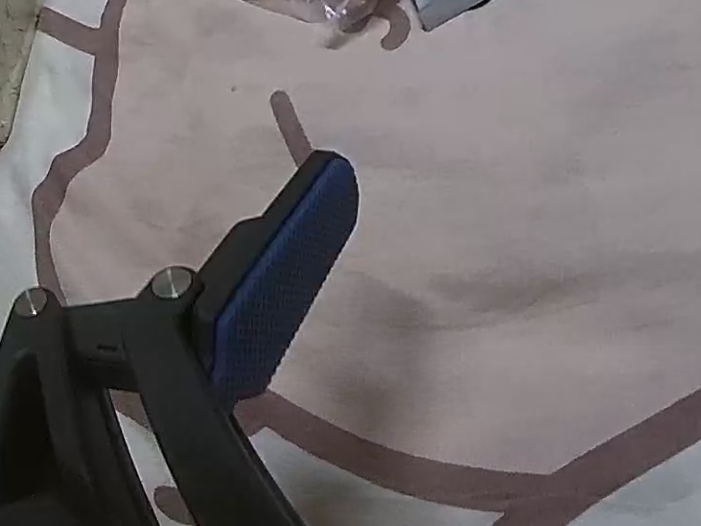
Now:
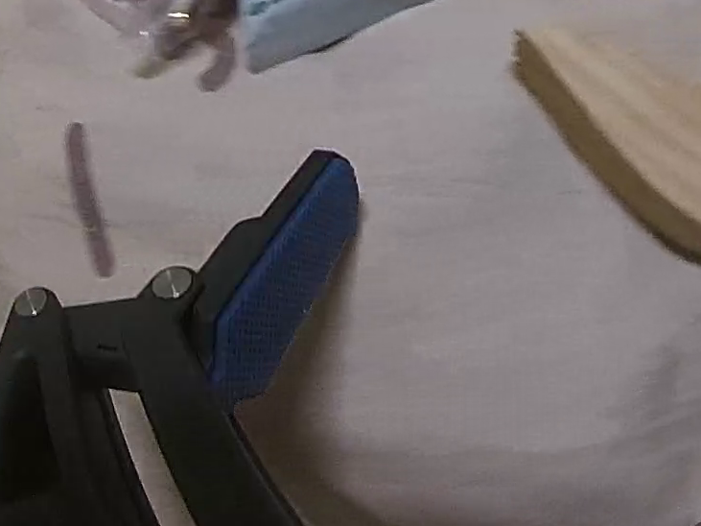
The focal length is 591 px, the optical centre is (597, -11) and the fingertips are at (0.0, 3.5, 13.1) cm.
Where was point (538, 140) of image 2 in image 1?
[654, 39]
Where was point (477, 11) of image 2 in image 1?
out of view
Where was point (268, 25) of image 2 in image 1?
out of view
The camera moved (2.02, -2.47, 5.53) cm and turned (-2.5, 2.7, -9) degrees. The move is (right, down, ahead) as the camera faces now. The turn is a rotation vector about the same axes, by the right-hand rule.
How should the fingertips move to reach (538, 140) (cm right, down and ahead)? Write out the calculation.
Same point in image 1: (654, 39)
Lens distortion: small
With the camera's turn undone = (654, 39) rotated by (2.5, -2.7, 9) degrees = (620, 19)
Disparity in y = 19 - 140 = -121 px
Pixels from centre = 19 - (-11) = 30 px
Depth = (focal length · move down - pixels from centre · move ahead) / disparity = (591 · (-2.47) - 30 · 5.53) / (-121) = (-1459.77 - 165.9) / (-121) = -1625.67 / (-121) = 13.4 cm
Right of the camera = (x - centre x) · depth / focal length = (538 - 597) · 13.4 / 591 = -1.3 cm
Down from the camera = (y - centre y) · depth / focal length = (140 - (-11)) · 13.4 / 591 = 3.4 cm
From the fingertips = (right, down, depth) - fingertips = (-1.3, 3.4, 13.4) - (0.0, 3.5, 13.1) = (-1.3, -0.1, 0.3) cm
Would closing now pinch that exact spot? yes
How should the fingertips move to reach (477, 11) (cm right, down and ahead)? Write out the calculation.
Same point in image 1: out of view, so can't triangulate
Estimated depth ≈ 15.1 cm
Right of the camera = (x - centre x) · depth / focal length = (477 - 597) · 15.1 / 591 = -3.1 cm
Down from the camera = (y - centre y) · depth / focal length = (11 - (-11)) · 15.1 / 591 = 0.6 cm
From the fingertips = (right, down, depth) - fingertips = (-3.1, 0.6, 15.1) - (0.0, 3.5, 13.1) = (-3.1, -2.9, 2.0) cm
Would closing now pinch that exact spot? no
